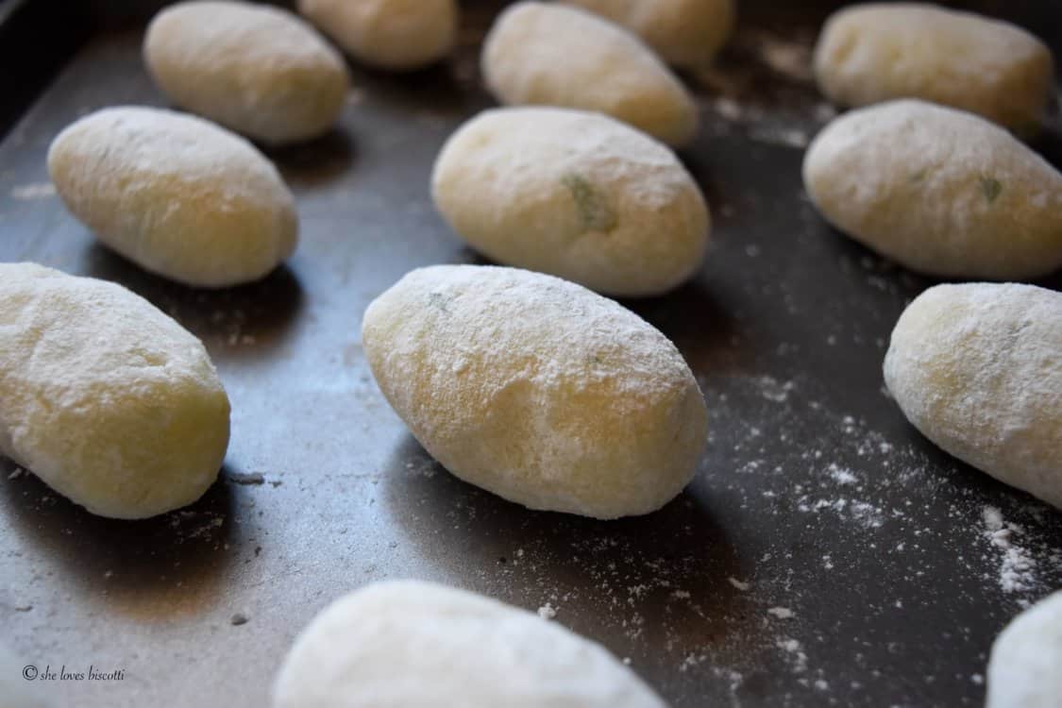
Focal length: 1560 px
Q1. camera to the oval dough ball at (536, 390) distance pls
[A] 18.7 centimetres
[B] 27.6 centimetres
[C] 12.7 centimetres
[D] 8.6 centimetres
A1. B

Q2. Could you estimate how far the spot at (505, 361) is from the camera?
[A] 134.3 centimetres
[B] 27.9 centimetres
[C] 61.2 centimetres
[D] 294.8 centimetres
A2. B

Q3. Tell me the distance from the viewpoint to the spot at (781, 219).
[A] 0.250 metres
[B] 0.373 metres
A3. B

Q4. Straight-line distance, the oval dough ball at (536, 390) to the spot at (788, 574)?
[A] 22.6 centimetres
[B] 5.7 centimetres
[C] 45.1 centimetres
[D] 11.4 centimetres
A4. B

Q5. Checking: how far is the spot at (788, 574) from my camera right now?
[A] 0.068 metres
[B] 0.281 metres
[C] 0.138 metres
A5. B

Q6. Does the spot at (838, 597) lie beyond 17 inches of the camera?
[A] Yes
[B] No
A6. B

